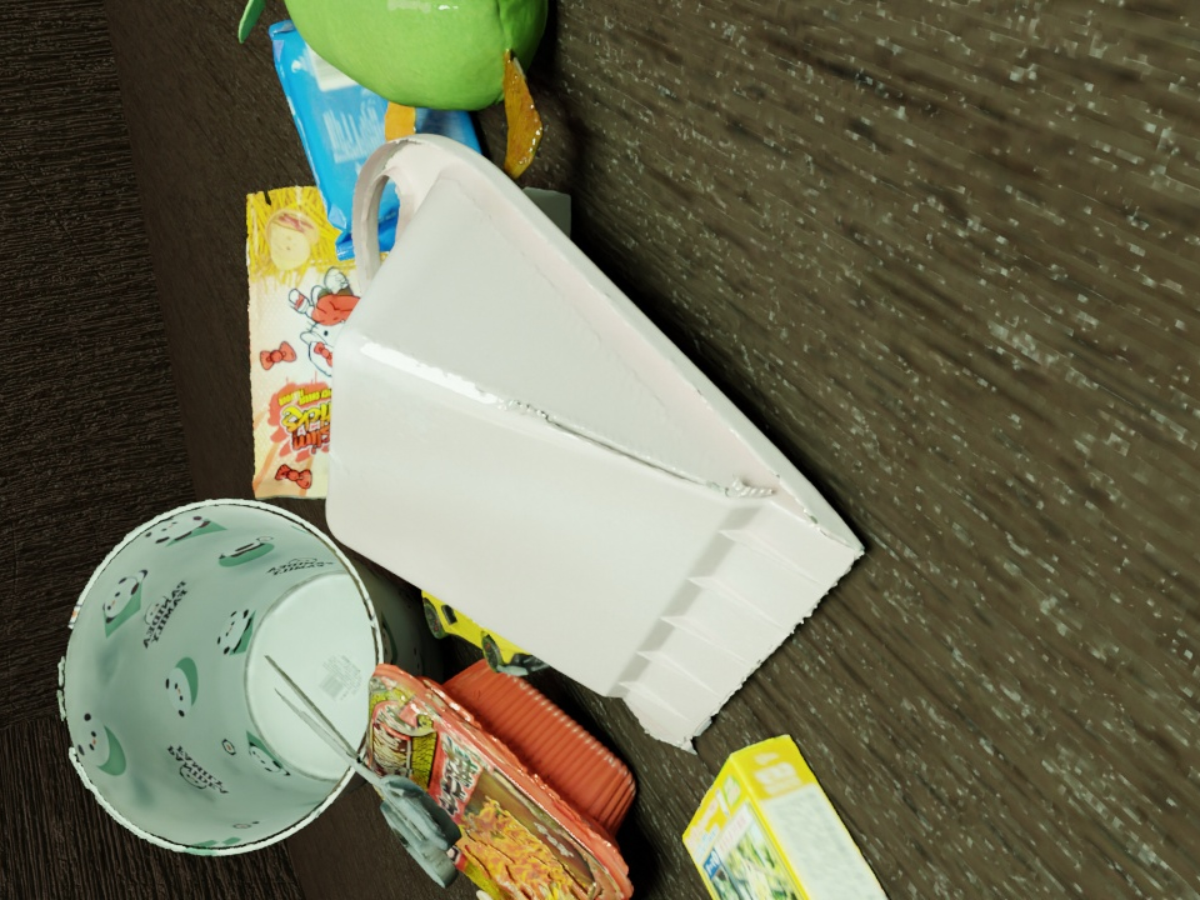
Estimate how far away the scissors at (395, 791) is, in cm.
68.1
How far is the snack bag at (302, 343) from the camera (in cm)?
77.3
